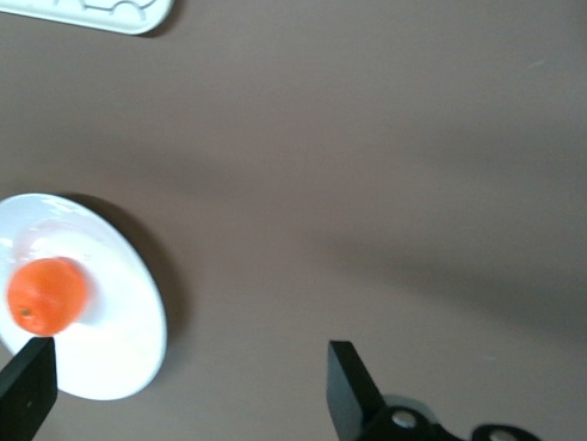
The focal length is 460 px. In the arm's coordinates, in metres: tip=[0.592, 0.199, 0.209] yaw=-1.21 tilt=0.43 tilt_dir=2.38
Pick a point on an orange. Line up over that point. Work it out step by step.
Orange: pixel (47, 296)
Going straight down, the gripper lands at: (314, 183)
Error right in the image ≈ -0.229 m
Error up in the image ≈ -0.117 m
Image right, in the arm's axes = (cos(yaw), sin(yaw)) = (cos(-1.21), sin(-1.21)) = (0.353, -0.936)
Image up, in the arm's axes = (-sin(yaw), cos(yaw)) = (0.936, 0.353)
Move = error right × image right + error up × image up = -0.229 × (0.353, -0.936) + (-0.117) × (0.936, 0.353) = (-0.190, 0.173) m
Target = tip + move = (0.592, 0.199) + (-0.190, 0.173) = (0.402, 0.372) m
Length of the move = √((-0.190)² + 0.173²) = 0.257 m
Lined up to begin with (within 0.02 m)? 0.257 ≥ 0.02, so no
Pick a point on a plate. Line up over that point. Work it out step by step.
Plate: pixel (122, 342)
Going straight down, the gripper lands at: (314, 183)
Error right in the image ≈ -0.185 m
Error up in the image ≈ -0.185 m
Image right, in the arm's axes = (cos(yaw), sin(yaw)) = (cos(-1.21), sin(-1.21)) = (0.353, -0.936)
Image up, in the arm's axes = (-sin(yaw), cos(yaw)) = (0.936, 0.353)
Move = error right × image right + error up × image up = -0.185 × (0.353, -0.936) + (-0.185) × (0.936, 0.353) = (-0.238, 0.108) m
Target = tip + move = (0.592, 0.199) + (-0.238, 0.108) = (0.354, 0.307) m
Length of the move = √((-0.238)² + 0.108²) = 0.261 m
Lined up to begin with (within 0.02 m)? 0.261 ≥ 0.02, so no
